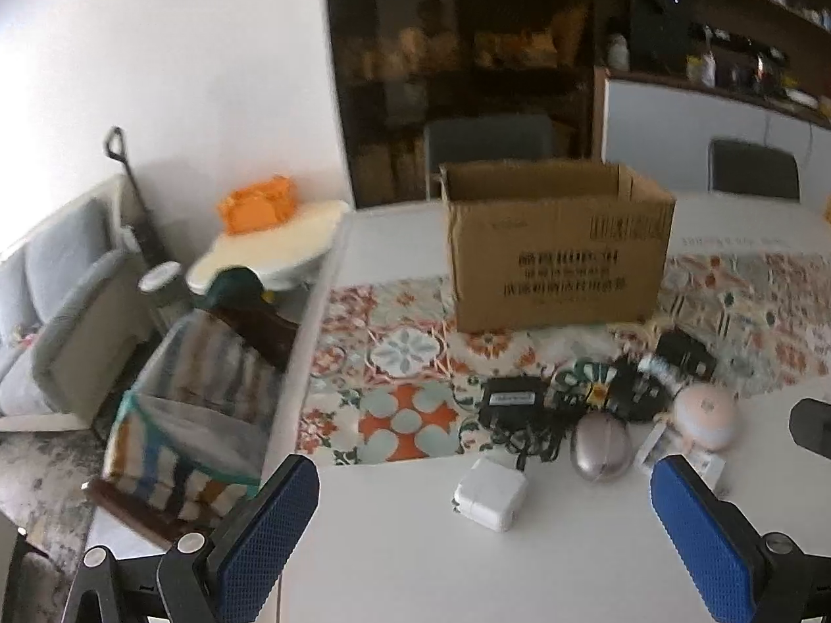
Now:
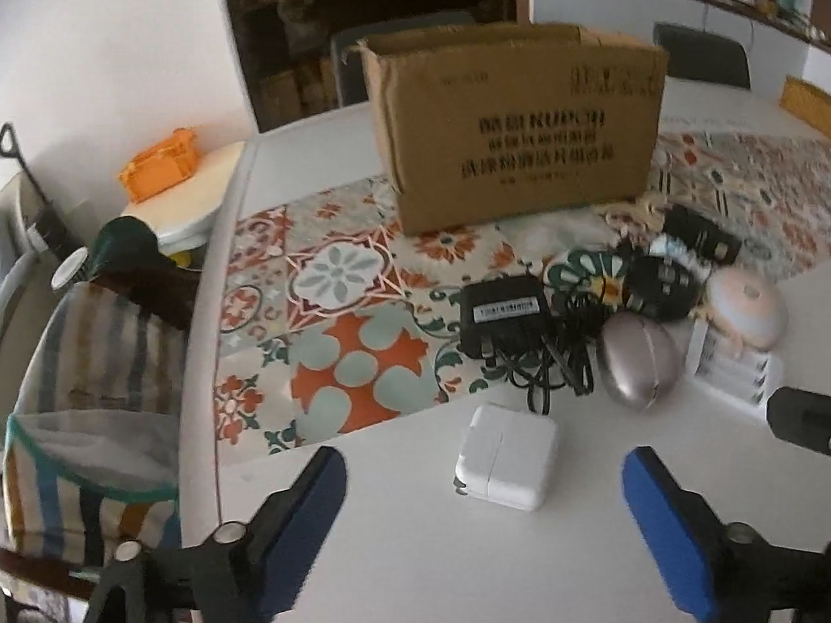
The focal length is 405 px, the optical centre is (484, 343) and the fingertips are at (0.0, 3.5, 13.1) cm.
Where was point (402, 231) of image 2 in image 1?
[457, 327]
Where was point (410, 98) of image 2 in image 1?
[469, 236]
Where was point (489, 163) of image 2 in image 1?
[525, 287]
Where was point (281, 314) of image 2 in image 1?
[358, 373]
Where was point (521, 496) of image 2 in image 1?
[492, 519]
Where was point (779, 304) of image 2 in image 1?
[736, 417]
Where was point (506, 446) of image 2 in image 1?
[489, 485]
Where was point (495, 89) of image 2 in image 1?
[531, 234]
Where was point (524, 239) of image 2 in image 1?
[545, 346]
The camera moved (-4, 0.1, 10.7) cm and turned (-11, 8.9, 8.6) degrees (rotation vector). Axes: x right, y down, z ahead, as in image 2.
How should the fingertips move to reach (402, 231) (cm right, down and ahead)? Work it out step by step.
Match in image 1: (457, 327)
Lens distortion: too large to triangulate
Estimated depth ≈ 31.0 cm
Right of the camera ≈ -6.5 cm
Down from the camera ≈ -8.9 cm
From the fingertips = (right, down, depth) − fingertips = (-6.5, -8.9, 31.0) − (0.0, 3.5, 13.1) = (-6.5, -12.4, 17.9) cm
Is that point where the fingertips would close? no
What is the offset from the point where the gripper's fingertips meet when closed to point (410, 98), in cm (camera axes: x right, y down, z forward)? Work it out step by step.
Match in image 1: (469, 236)
Lens distortion: too large to triangulate
Estimated depth ≈ 22.6 cm
Right of the camera ≈ -4.8 cm
Down from the camera ≈ -16.0 cm
From the fingertips = (right, down, depth) − fingertips = (-4.8, -16.0, 22.6) − (0.0, 3.5, 13.1) = (-4.8, -19.5, 9.5) cm
Is that point where the fingertips would close? no
